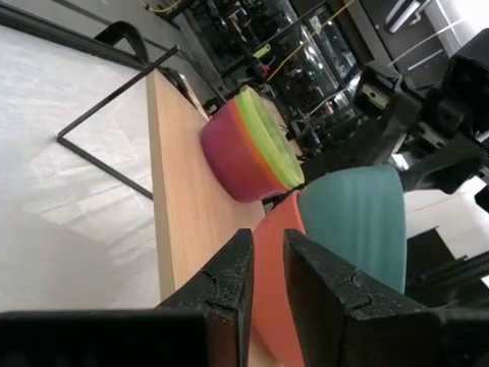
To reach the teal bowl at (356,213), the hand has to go right.
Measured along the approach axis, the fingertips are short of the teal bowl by 8.5 cm.
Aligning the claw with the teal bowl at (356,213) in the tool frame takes 6.0 cm right and 2.8 cm down.
